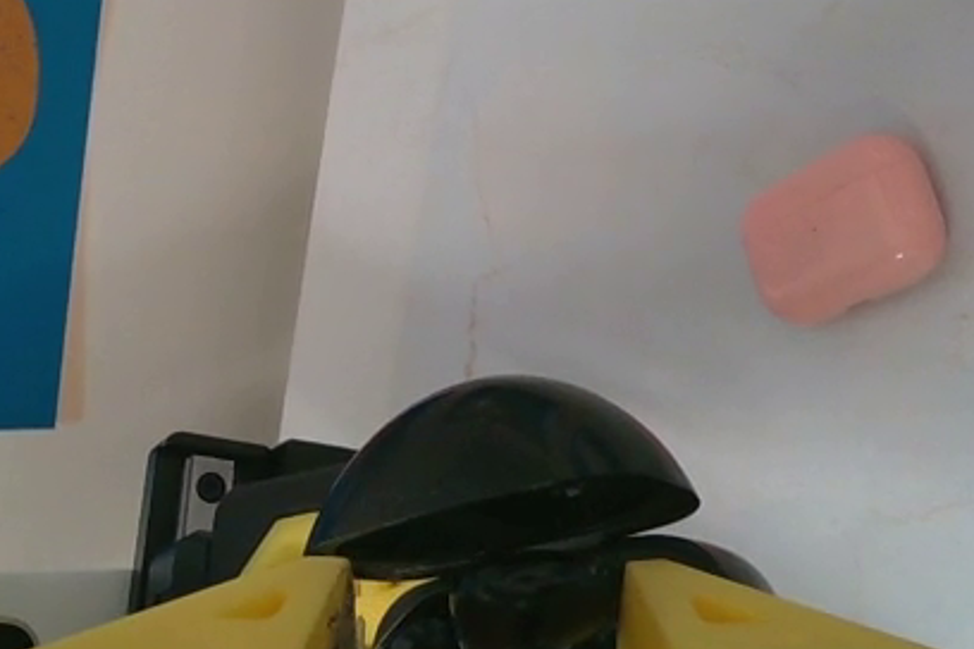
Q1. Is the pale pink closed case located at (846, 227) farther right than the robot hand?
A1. yep

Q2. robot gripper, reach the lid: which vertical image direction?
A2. up

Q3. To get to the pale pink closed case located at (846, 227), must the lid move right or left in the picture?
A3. right

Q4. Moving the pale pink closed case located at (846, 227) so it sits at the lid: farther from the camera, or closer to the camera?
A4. closer

